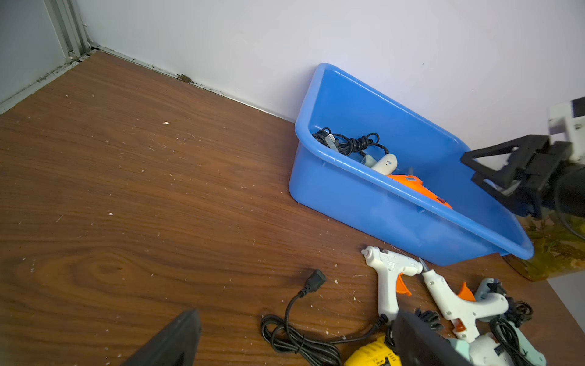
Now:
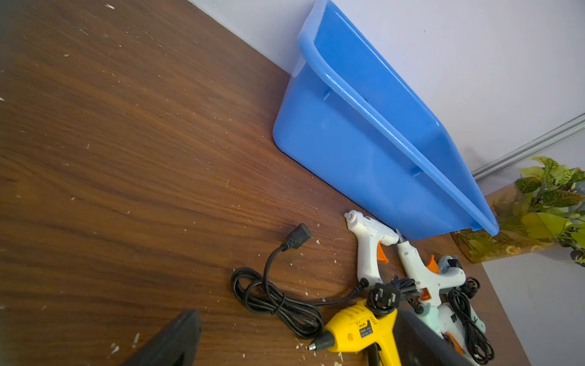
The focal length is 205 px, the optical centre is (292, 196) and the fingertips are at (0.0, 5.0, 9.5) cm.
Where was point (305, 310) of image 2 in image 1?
[323, 350]
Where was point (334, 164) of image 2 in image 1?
[344, 208]
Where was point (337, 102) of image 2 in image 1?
[334, 167]
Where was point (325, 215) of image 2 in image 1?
[343, 254]
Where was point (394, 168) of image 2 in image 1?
[400, 207]
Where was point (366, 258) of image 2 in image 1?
[385, 294]
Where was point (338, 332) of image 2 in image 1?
out of view
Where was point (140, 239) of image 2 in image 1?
[194, 299]
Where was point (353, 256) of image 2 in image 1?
[373, 292]
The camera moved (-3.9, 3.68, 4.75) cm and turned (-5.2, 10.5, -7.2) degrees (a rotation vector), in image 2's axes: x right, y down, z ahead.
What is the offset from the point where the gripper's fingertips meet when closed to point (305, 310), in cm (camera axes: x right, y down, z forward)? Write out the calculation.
Same point in image 1: (323, 350)
Lens distortion: small
Without the rotation = (323, 350) rotated by (5.2, -10.5, 7.2) degrees = (267, 323)
Disparity in x = 267 − 305 = -38 px
Pixels from centre = 267 − 292 = -25 px
Depth = (focal length × move right − pixels from centre × move ahead) / disparity = (205 × (-3.9) − (-25) × 4.75) / (-38) = (-799.5 − (-118.75)) / (-38) = -680.75 / (-38) = 17.9 cm
Right of the camera ≈ 1.1 cm
Down from the camera ≈ 9.3 cm
From the fingertips = (right, down, depth) − fingertips = (1.1, 9.3, 17.9) − (0.0, 5.0, 9.5) = (1.1, 4.3, 8.4) cm
Between the fingers? no
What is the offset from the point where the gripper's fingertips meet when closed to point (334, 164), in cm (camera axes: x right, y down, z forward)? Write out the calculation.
Same point in image 1: (344, 208)
Lens distortion: small
Without the rotation = (344, 208) rotated by (5.2, -10.5, 7.2) degrees = (305, 193)
Disparity in x = 305 − 334 = -29 px
Pixels from centre = 305 − 292 = 13 px
Depth = (focal length × move right − pixels from centre × move ahead) / disparity = (205 × (-3.9) − 13 × 4.75) / (-29) = (-799.5 − 61.75) / (-29) = -861.25 / (-29) = 29.7 cm
Right of the camera ≈ 6.0 cm
Down from the camera ≈ -4.4 cm
From the fingertips = (right, down, depth) − fingertips = (6.0, -4.4, 29.7) − (0.0, 5.0, 9.5) = (6.0, -9.4, 20.2) cm
Between the fingers? no
